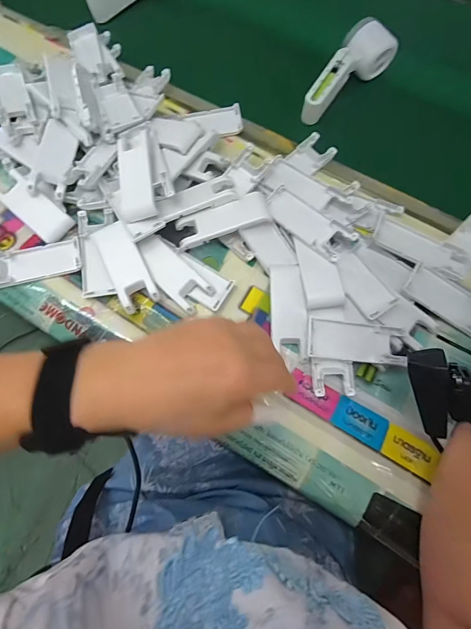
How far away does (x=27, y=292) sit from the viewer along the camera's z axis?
0.37 m

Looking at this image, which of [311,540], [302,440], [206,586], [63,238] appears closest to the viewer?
[206,586]

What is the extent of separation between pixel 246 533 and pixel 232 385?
28.3cm

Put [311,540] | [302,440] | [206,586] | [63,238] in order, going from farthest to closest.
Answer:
[311,540]
[63,238]
[302,440]
[206,586]

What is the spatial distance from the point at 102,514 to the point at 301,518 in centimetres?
24.5

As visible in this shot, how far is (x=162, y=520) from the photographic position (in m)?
0.41

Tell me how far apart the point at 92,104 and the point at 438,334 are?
48.4 cm

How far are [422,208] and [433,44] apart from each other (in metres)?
0.35

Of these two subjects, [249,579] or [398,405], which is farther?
[398,405]

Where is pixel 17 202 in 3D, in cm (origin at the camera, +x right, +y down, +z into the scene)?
(-24.6, -12.8, 38.3)

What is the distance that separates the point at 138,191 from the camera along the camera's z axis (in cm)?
36.6

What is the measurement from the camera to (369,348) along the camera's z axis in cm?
36.6

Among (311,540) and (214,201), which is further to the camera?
(311,540)

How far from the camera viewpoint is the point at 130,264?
1.233ft

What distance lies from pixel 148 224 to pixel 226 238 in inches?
3.43

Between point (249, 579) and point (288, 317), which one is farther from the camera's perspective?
point (288, 317)

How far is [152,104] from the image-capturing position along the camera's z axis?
399 millimetres

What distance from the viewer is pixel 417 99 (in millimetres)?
605

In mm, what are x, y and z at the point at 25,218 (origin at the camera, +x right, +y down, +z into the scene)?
(-234, -109, 381)

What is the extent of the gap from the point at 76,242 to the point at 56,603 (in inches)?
12.75

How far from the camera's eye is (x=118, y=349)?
0.22m

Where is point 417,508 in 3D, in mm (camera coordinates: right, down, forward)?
(163, 171, 341)

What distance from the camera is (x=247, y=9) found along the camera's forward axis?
23.21 inches
